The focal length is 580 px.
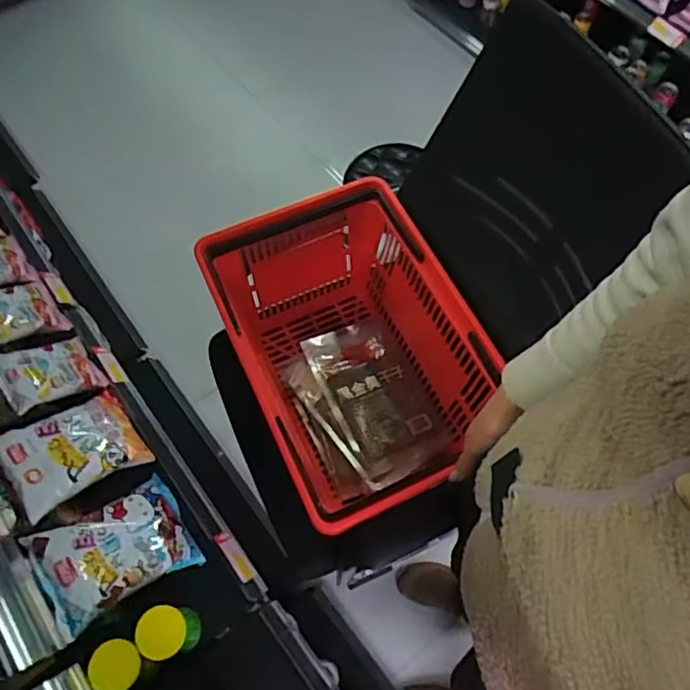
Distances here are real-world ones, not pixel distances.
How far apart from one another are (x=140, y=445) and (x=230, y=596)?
29.5 cm

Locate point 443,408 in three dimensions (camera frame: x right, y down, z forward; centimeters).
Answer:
(16.3, 10.5, 96.6)

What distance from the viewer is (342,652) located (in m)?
1.20

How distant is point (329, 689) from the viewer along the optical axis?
963 mm

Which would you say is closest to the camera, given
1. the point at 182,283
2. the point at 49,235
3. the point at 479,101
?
the point at 479,101

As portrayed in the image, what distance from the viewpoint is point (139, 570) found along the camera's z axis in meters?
0.89

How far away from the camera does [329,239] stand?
0.99m

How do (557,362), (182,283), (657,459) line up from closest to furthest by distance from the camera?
(657,459)
(557,362)
(182,283)

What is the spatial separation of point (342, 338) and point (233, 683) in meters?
0.58

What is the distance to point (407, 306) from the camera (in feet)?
3.16

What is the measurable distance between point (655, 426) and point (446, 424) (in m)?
0.71

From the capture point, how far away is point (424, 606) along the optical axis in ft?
4.18

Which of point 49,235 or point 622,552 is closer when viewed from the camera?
point 622,552

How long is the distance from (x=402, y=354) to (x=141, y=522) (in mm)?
507

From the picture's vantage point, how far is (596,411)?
351mm

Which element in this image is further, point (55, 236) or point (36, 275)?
point (55, 236)

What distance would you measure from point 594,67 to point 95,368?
961mm

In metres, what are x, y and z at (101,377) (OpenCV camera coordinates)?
(-0.445, 0.060, 1.067)

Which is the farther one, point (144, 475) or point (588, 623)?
point (144, 475)

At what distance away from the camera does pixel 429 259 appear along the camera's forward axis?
34.23 inches

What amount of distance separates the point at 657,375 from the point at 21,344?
1071 millimetres

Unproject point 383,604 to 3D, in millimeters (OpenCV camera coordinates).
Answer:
(83, 561, 1264)

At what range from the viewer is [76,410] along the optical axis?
3.243 feet
